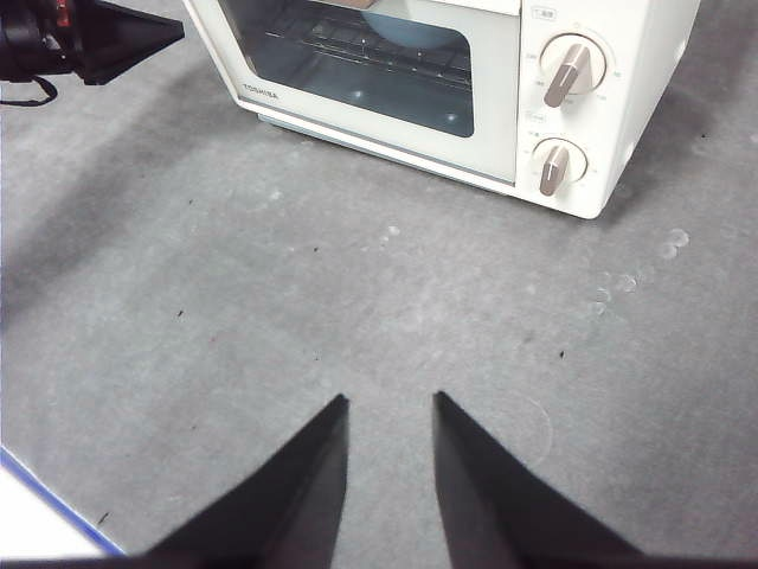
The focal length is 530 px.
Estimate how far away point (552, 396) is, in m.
0.355
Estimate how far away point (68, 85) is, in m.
0.646
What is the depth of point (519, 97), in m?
0.335
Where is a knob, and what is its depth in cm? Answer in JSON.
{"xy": [572, 59], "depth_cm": 28.1}
